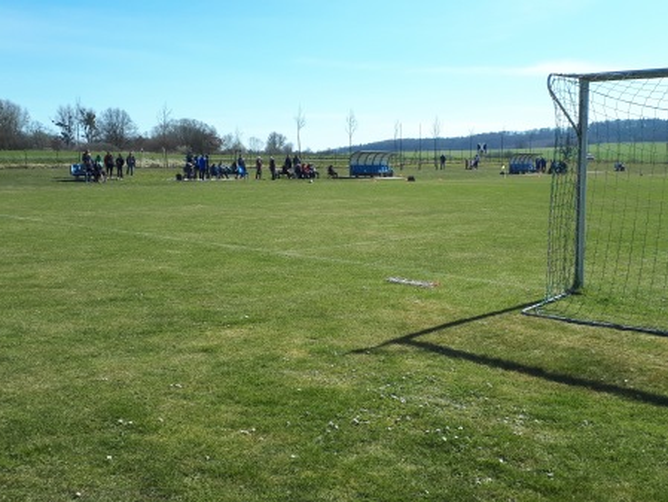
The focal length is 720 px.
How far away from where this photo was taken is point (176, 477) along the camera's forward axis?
454 cm

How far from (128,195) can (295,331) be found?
26.0 meters

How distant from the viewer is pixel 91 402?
19.2 feet

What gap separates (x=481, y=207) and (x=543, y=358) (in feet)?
61.1

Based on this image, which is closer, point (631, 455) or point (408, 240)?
point (631, 455)

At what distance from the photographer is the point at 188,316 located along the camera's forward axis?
28.9ft

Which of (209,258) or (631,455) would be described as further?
(209,258)

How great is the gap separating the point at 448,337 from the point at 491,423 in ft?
8.27

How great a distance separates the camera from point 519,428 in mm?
5181

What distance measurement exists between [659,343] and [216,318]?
5008 millimetres

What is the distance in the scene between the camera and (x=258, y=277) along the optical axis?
1134 cm

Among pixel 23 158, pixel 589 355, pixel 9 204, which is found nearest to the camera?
pixel 589 355

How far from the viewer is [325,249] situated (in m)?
14.5

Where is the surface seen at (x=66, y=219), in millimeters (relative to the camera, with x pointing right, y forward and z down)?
(-7696, 21208, -900)

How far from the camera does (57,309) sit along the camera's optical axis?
9316 mm

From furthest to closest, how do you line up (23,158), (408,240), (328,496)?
1. (23,158)
2. (408,240)
3. (328,496)

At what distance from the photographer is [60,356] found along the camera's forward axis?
718 cm

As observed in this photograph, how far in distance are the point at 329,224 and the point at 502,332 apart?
12.1 metres

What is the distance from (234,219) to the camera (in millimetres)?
21105

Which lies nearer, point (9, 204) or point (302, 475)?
point (302, 475)

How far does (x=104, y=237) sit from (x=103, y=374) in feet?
35.4

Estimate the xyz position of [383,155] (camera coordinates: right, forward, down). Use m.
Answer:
(3.89, 56.68, -7.52)

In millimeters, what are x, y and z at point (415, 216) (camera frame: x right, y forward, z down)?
(2505, 21908, -1047)
